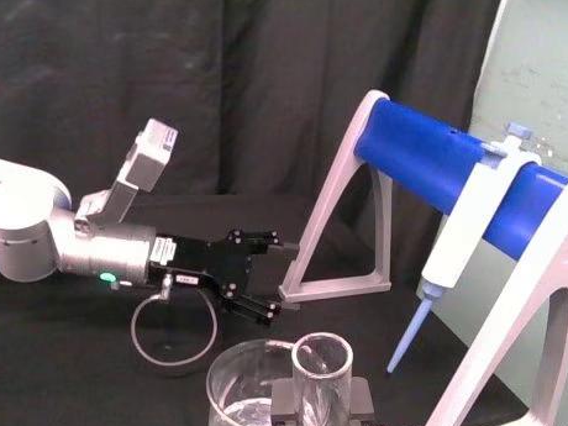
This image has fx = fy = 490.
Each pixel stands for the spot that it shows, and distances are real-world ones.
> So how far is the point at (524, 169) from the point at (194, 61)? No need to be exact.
59 cm
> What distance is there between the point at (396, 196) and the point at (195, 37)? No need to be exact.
52 cm
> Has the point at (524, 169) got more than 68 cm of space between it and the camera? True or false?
False
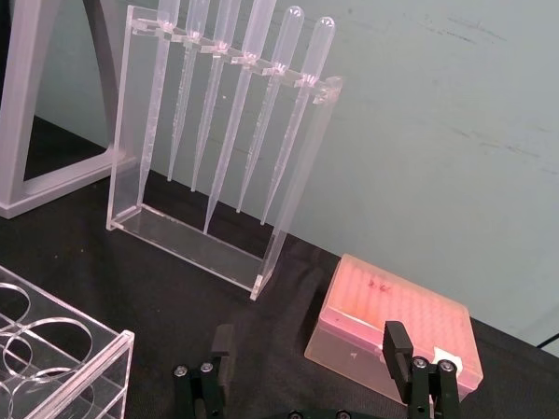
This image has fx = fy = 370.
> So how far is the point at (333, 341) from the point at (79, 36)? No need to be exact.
82 cm
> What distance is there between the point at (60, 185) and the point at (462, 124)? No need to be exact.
55 cm
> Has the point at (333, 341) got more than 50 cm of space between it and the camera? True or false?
False
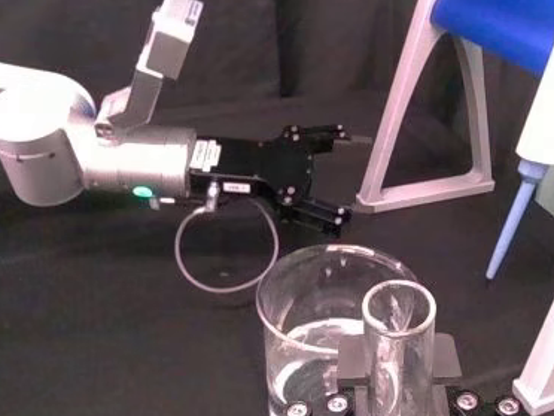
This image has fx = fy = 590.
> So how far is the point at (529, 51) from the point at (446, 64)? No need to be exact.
58 cm
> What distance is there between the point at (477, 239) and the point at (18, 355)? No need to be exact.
42 cm
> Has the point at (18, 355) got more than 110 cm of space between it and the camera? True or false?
False
